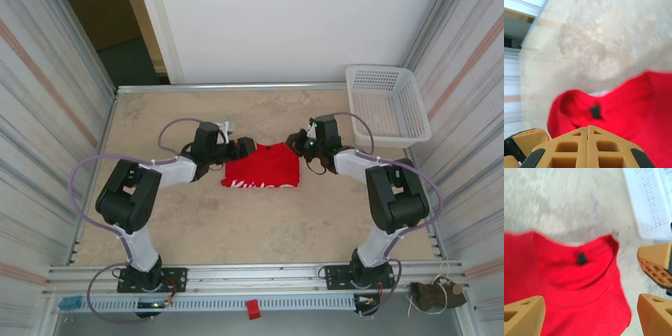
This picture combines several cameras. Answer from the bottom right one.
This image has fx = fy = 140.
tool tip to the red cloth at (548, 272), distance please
About 0.069 meters from the red cloth at (548, 272).
